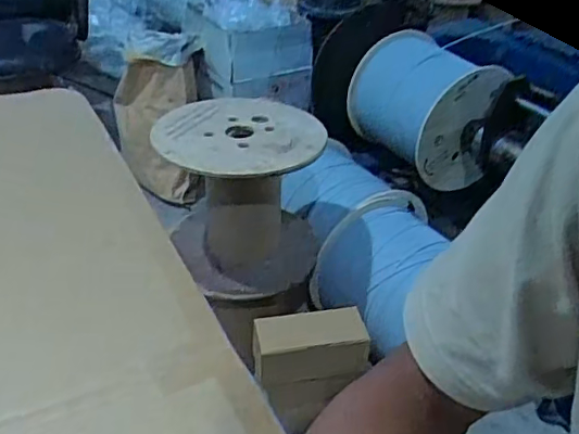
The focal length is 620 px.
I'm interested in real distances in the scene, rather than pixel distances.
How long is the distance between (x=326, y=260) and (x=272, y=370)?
12.18 inches

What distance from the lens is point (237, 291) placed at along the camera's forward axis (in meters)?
1.24

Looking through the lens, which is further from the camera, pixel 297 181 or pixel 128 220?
pixel 297 181

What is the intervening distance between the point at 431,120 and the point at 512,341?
1.24 metres

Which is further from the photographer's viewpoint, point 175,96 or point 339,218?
point 175,96

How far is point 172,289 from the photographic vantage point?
565 millimetres

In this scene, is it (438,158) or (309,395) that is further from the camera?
(438,158)

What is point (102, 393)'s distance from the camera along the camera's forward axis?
19.06 inches

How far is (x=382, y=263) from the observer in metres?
1.31

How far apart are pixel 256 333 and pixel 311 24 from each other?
1.22 metres

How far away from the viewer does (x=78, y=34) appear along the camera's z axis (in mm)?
2043

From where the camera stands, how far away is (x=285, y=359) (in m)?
1.15

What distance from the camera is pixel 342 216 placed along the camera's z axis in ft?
4.62

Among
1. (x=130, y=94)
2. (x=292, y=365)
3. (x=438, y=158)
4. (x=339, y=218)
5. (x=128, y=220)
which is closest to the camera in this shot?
(x=128, y=220)

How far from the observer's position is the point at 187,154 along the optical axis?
1.14 m

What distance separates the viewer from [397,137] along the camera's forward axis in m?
1.79

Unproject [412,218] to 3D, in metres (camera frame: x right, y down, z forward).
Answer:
(0.298, 0.004, 1.494)

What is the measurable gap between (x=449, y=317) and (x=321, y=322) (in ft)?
2.72

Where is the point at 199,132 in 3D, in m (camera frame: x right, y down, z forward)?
(-0.176, -0.165, 1.206)

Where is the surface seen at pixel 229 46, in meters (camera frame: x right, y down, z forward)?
(-0.190, -0.543, 1.955)

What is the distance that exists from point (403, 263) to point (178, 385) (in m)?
0.89

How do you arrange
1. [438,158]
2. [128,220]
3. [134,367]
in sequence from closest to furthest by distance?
[134,367]
[128,220]
[438,158]

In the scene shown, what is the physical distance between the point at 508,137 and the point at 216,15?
1.07m
